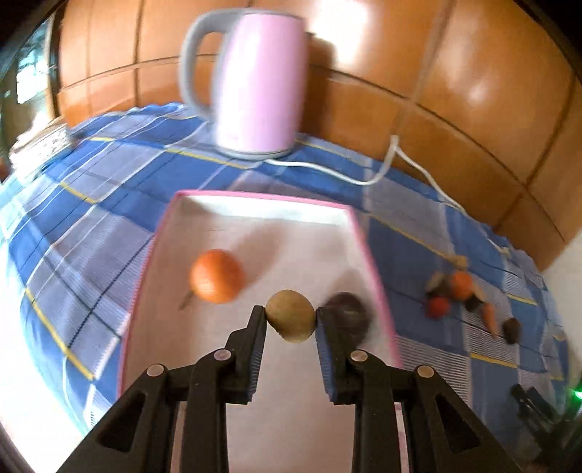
depth from camera for the surface at (176, 332)
Use centimeters. Answer in a sentence.
It's about 14.7 cm away.
Distance of the surface at (120, 321) from camera < 6 cm? Return a boolean.
False
Distance from camera: which is greater, the surface at (168, 214) or the surface at (124, 197)? Answer in a sentence.
My answer is the surface at (124, 197).
From the camera, how far is the surface at (185, 237) in centimeters? Tell me briefly.
Approximately 20.4 cm.
Find the distance between the surface at (332, 350) and the surface at (168, 214). Use centimeters. Tell me briefly.
Close to 18.4 cm.
Give the depth of the surface at (332, 350) relative to the camera. Use centimeters. Tell me briefly.
Roughly 7.7 cm from the viewpoint.
